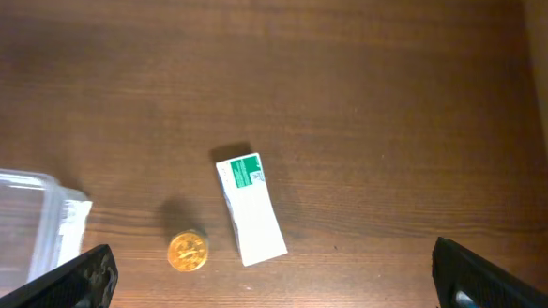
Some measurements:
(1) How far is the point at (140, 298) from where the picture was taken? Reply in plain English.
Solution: Relative to the camera, the point at (140, 298) sits at a depth of 33.7 centimetres.
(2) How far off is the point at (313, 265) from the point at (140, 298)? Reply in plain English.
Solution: Measured point to point, the point at (140, 298) and the point at (313, 265) are 20.5 centimetres apart.
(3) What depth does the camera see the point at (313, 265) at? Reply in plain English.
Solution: The distance from the camera to the point at (313, 265) is 37.8 centimetres.
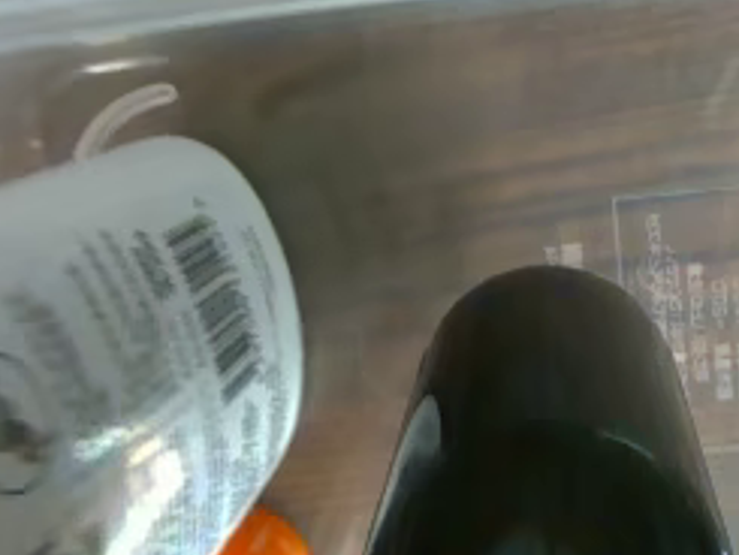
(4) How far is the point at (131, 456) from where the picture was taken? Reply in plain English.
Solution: Relative to the camera, the point at (131, 456) sits at a depth of 12.0 centimetres.
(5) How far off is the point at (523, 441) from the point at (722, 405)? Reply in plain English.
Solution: Measured point to point, the point at (722, 405) and the point at (523, 441) are 11.1 centimetres apart.
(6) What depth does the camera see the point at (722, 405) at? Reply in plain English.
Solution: The distance from the camera to the point at (722, 405) is 17.0 centimetres.
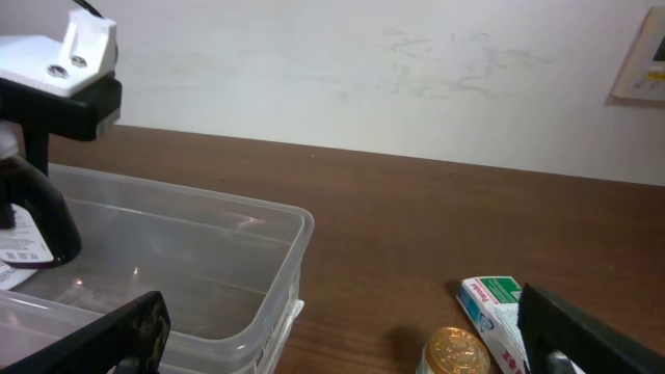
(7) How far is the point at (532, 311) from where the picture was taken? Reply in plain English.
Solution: Relative to the camera, the point at (532, 311) sits at a depth of 8.5 centimetres.
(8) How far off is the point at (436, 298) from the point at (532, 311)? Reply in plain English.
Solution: Measured point to point, the point at (532, 311) and the point at (436, 298) are 26.2 centimetres apart.
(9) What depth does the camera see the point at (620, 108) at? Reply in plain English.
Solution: The distance from the camera to the point at (620, 108) is 54.3 centimetres.
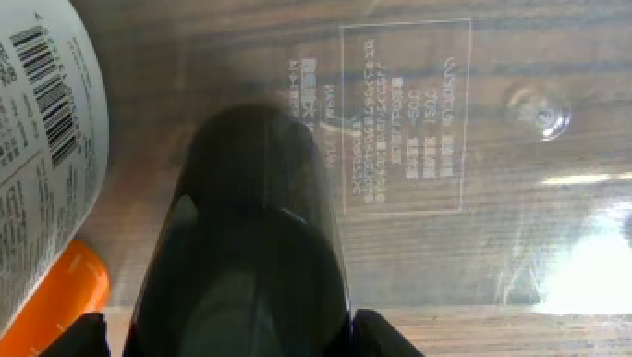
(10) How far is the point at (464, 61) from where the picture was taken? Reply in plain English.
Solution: Relative to the camera, the point at (464, 61) sits at a depth of 14.5 centimetres.
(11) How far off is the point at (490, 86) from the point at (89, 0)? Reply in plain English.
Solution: Measured point to point, the point at (89, 0) and the point at (490, 86) are 9.8 centimetres apart.
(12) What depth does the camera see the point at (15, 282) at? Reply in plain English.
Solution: The distance from the camera to the point at (15, 282) is 9.6 centimetres.
